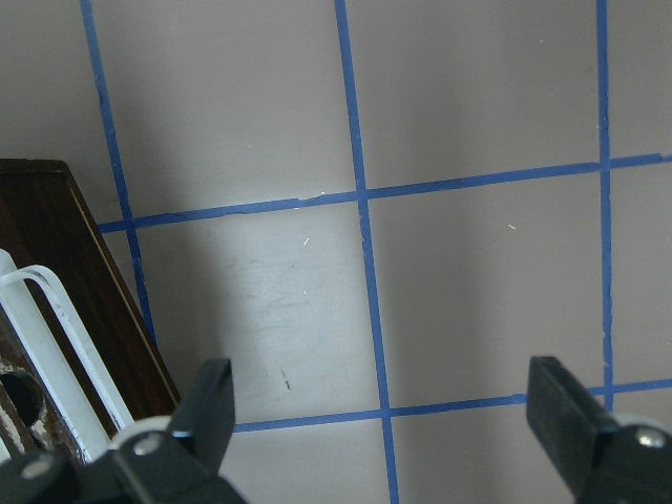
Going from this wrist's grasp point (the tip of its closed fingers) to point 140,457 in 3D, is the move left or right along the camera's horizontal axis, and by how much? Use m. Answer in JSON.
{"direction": "left", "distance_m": 0.051}

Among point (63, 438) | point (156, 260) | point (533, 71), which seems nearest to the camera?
point (63, 438)

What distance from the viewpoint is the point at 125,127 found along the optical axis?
47.5 centimetres

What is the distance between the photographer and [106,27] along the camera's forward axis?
0.457m

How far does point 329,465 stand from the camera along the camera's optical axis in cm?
54.0

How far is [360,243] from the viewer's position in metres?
0.493

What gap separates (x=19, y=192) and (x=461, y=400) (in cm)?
45.9

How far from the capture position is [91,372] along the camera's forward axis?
0.351 metres

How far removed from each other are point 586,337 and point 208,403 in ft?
1.587

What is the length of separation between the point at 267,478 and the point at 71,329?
300 millimetres

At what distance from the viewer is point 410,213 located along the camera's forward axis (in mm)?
486

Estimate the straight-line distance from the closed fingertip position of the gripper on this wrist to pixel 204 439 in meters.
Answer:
0.063

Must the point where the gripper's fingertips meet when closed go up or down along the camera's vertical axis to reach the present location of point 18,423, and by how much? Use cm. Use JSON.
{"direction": "down", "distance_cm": 7.4}

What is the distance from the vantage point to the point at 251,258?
497 millimetres

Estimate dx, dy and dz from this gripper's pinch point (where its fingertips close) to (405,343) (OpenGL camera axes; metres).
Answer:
(0.053, -0.059, -0.353)

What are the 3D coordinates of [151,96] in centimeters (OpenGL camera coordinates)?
(-18.4, 14.7, -46.8)

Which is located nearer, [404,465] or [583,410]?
[583,410]

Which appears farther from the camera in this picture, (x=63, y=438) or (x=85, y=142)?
(x=85, y=142)

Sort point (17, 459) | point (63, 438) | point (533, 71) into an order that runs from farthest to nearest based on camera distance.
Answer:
point (533, 71)
point (63, 438)
point (17, 459)

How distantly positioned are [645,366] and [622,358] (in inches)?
1.06

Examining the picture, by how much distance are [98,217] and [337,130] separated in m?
0.254

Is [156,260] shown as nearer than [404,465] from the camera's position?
Yes

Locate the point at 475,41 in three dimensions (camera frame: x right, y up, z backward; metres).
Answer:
(0.121, 0.193, -0.454)

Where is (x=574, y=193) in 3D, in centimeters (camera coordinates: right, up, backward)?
(22.5, 5.5, -47.9)

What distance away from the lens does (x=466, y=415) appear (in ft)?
1.726

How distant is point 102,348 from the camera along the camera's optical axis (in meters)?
0.434

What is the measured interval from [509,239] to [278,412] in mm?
302
